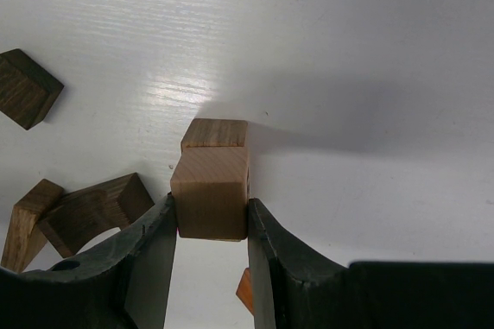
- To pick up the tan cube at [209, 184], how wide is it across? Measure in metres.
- approximately 0.030 metres
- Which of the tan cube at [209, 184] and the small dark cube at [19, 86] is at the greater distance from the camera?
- the small dark cube
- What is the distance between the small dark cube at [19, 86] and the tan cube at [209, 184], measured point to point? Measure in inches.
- approximately 4.6 inches
